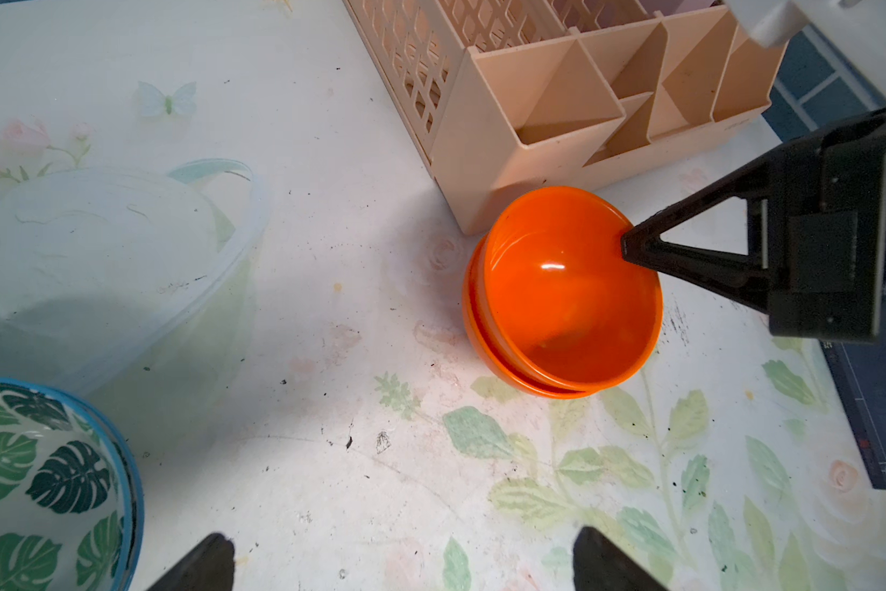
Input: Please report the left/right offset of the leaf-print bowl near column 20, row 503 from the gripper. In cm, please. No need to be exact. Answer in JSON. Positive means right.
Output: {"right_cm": -19}
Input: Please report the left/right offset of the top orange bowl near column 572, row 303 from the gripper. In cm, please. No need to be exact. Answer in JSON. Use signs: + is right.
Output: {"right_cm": 11}
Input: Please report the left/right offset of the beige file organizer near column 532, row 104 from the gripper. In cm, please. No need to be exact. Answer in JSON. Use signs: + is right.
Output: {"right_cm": 9}
